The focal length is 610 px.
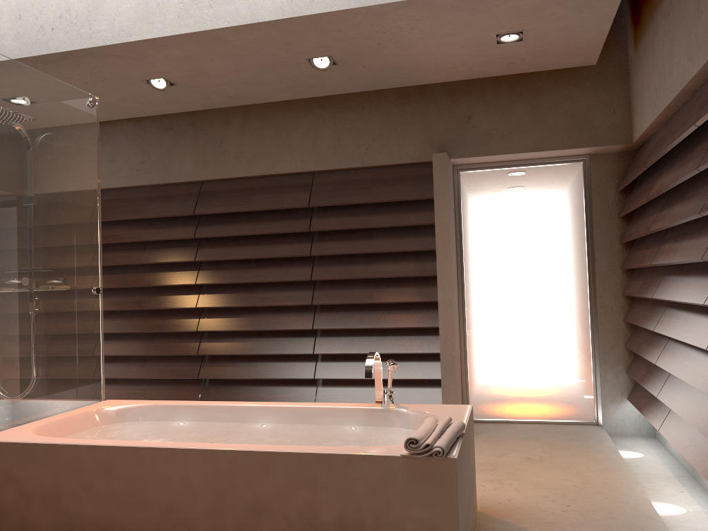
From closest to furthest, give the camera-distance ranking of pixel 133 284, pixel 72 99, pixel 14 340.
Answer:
1. pixel 14 340
2. pixel 72 99
3. pixel 133 284

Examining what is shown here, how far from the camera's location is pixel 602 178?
14.8 feet

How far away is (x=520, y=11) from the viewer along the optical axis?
3.23 metres

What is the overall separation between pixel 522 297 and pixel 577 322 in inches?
17.2

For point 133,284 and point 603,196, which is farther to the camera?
point 133,284

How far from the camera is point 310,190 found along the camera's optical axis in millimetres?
4811

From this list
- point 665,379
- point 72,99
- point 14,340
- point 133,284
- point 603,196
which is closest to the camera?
point 14,340

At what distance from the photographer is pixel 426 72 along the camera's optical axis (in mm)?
4126

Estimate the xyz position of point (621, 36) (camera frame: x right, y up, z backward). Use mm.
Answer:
(1865, 1599, -4279)

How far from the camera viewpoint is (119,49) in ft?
11.6

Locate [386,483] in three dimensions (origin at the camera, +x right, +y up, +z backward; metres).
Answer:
(0.11, -0.75, -2.10)

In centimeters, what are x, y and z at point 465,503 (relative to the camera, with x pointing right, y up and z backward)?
(42, -89, -230)

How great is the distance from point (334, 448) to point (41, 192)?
1956mm

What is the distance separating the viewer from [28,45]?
3.61 m

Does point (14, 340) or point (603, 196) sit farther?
point (603, 196)

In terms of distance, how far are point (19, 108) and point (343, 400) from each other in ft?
9.51

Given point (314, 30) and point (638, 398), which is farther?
point (638, 398)

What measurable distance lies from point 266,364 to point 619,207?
2.92m

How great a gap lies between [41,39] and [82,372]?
196cm

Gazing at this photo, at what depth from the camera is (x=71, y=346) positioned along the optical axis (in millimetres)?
3172

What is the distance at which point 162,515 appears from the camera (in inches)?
91.0

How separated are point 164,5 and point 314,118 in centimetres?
163

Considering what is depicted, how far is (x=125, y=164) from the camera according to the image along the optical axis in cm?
523
